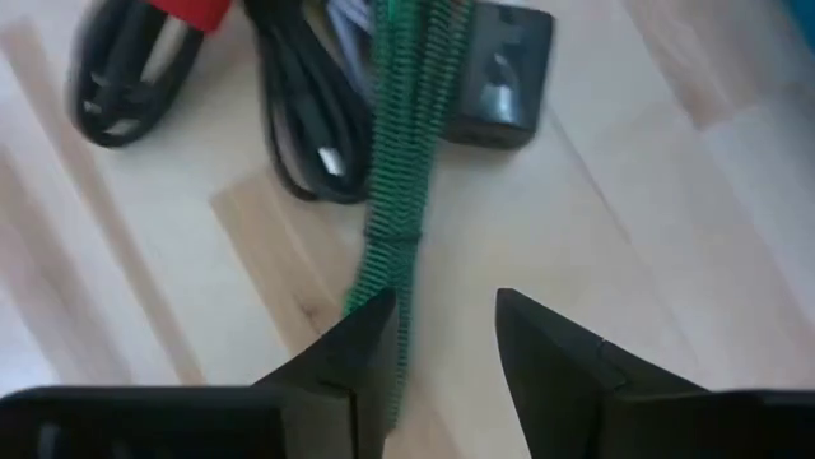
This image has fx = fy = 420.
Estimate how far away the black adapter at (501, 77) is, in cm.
13.0
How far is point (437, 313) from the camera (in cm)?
15.9
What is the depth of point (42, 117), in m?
0.164
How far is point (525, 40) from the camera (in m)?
0.128
